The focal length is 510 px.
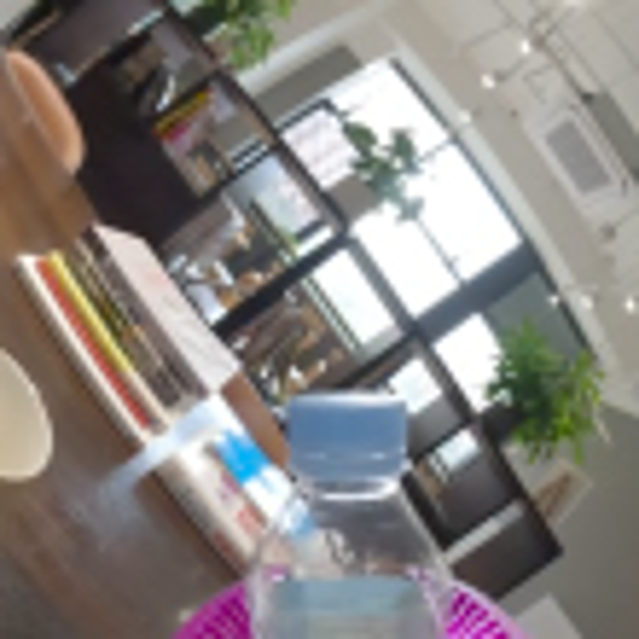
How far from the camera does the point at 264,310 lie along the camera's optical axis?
1642 millimetres

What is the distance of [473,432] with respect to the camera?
1.81m

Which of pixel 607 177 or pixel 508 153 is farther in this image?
pixel 508 153

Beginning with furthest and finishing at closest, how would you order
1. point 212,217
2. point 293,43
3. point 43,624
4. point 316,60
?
point 316,60
point 293,43
point 212,217
point 43,624

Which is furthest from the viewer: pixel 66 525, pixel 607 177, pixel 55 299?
pixel 607 177

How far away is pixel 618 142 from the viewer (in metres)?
2.99

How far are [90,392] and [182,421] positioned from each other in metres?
0.18

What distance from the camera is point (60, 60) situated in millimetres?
1877

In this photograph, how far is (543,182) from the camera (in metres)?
5.78

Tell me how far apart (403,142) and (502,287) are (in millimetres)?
5117

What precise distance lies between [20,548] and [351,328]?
6.01m

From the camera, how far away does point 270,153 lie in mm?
1661

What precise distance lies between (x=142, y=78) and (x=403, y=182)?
1.08 meters

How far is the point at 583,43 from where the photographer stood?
11.916ft

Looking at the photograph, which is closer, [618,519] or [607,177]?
[607,177]

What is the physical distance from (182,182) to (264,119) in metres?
0.34

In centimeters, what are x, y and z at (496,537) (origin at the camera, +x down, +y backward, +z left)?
(100.7, -212.2, -83.0)

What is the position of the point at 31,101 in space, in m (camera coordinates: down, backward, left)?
(-0.470, -0.862, 0.599)

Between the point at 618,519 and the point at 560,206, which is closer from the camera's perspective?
the point at 618,519

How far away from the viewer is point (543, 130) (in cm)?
361.5

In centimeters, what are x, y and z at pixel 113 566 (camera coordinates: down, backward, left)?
(17.3, -31.3, 15.1)

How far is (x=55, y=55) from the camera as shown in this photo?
181.3 centimetres

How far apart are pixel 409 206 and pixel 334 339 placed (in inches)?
171.00
